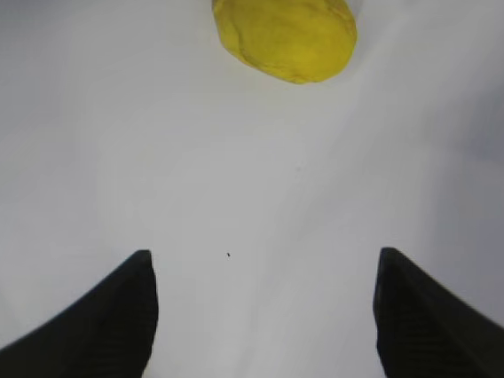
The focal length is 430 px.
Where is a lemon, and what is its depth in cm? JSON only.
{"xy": [284, 35], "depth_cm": 18.7}
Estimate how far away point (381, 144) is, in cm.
26.0
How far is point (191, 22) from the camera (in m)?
0.218
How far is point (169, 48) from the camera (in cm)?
21.9
